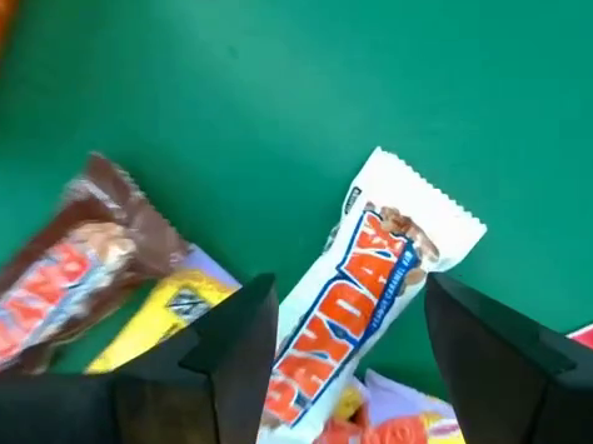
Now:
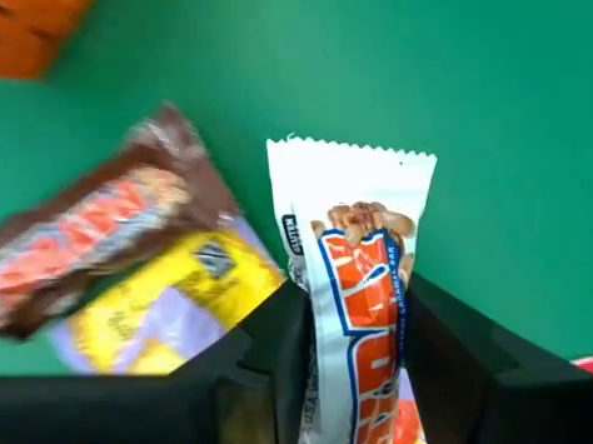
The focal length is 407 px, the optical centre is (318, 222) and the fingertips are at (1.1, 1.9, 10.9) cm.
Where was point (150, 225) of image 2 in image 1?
[98, 284]
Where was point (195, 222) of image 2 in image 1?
[146, 270]
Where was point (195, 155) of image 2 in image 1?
[133, 201]
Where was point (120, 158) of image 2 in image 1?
[55, 221]
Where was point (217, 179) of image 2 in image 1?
[161, 220]
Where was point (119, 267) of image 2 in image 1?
[76, 333]
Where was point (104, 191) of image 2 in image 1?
[45, 259]
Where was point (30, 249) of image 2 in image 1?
out of view
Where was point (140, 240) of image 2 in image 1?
[92, 302]
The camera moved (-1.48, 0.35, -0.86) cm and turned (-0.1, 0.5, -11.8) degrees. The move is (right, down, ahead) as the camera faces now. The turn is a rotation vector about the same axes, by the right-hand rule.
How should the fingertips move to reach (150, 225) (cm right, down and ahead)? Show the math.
Same point in image 1: (98, 284)
Lens distortion: small
Without the rotation = (98, 284) rotated by (0.1, -0.5, 11.8) degrees = (85, 237)
Shift in x = 85 - 150 = -65 px
Pixels from centre = 85 - 318 = -233 px
Depth = (focal length * move right - pixels from centre * move ahead) / shift = (407 * (-1.48) - (-233) * (-0.86)) / (-65) = (-602.36 - 200.38) / (-65) = -802.74 / (-65) = 12.3 cm
Right of the camera = (x - centre x) * depth / focal length = (150 - 318) * 12.3 / 407 = -5.1 cm
Down from the camera = (y - centre y) * depth / focal length = (225 - 222) * 12.3 / 407 = 0.1 cm
Offset = (right, down, depth) - fingertips = (-5.1, 0.1, 12.3) - (1.1, 1.9, 10.9) = (-6.2, -1.8, 1.4) cm
Would closing now pinch that exact spot? no
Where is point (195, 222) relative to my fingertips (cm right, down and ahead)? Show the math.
Same point in image 1: (146, 270)
Lens distortion: small
Without the rotation = (146, 270) rotated by (0.1, -0.5, 11.8) degrees = (136, 233)
Shift in x = 136 - 195 = -59 px
Pixels from centre = 136 - 318 = -182 px
Depth = (focal length * move right - pixels from centre * move ahead) / shift = (407 * (-1.48) - (-182) * (-0.86)) / (-59) = (-602.36 - 156.52) / (-59) = -758.88 / (-59) = 12.9 cm
Right of the camera = (x - centre x) * depth / focal length = (195 - 318) * 12.9 / 407 = -3.9 cm
Down from the camera = (y - centre y) * depth / focal length = (222 - 222) * 12.9 / 407 = 0.0 cm
Offset = (right, down, depth) - fingertips = (-3.9, 0.0, 12.9) - (1.1, 1.9, 10.9) = (-5.0, -1.9, 2.0) cm
Would closing now pinch that exact spot? no
